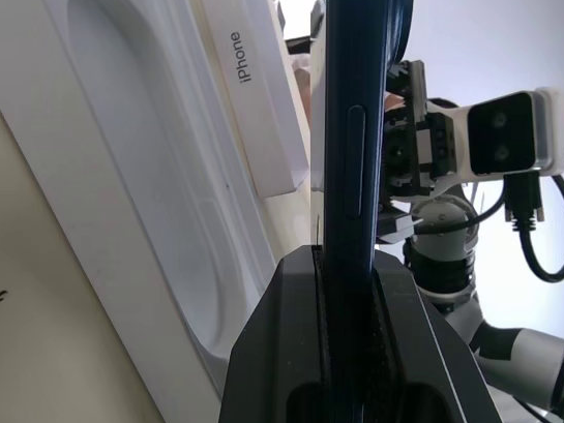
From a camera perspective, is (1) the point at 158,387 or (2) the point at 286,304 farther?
(1) the point at 158,387

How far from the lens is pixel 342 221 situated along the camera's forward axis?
0.234 ft

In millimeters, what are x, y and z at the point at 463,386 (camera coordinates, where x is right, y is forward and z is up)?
(27, 59, -26)

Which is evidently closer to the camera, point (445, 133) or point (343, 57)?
point (343, 57)

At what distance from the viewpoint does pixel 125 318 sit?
0.112m

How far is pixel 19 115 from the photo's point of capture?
0.323 feet

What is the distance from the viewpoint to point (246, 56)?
339 mm

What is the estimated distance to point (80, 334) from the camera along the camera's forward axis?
0.346 feet

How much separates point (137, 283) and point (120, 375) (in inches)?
1.13

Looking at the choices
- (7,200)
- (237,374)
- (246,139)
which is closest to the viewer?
(237,374)

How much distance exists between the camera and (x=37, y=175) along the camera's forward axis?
102mm

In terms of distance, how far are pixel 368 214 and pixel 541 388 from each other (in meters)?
0.371

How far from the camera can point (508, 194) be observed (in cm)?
22.8

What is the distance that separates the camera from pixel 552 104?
19.6 cm

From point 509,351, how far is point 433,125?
0.253 meters

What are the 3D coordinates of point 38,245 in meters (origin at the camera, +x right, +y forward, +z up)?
(-0.060, 0.101, -0.008)

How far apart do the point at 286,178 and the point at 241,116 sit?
0.064 metres

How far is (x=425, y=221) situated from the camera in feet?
1.092

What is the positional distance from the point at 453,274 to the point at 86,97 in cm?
34.5

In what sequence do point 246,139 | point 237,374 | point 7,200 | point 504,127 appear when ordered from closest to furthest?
point 237,374 < point 7,200 < point 504,127 < point 246,139

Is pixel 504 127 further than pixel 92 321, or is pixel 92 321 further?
pixel 504 127

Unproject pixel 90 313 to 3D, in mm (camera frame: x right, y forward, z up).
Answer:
(-51, 110, -28)
